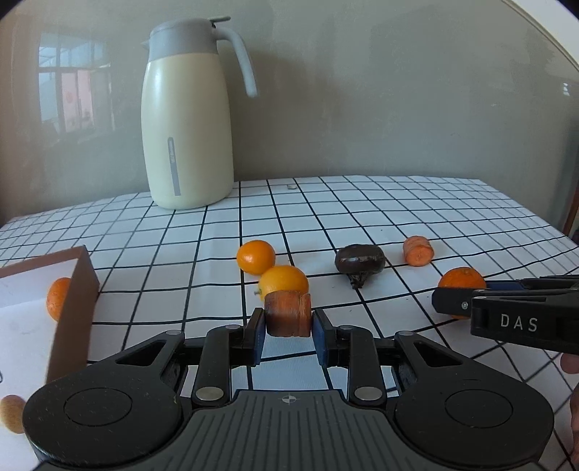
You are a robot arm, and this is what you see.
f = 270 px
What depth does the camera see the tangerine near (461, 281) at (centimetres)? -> Maybe 16.6 cm.
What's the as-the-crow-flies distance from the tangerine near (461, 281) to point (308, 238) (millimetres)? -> Just about 168 mm.
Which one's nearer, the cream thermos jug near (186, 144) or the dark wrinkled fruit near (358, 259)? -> Going with the dark wrinkled fruit.
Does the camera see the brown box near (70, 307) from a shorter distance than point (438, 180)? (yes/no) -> Yes
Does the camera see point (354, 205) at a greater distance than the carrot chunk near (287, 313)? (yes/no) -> Yes
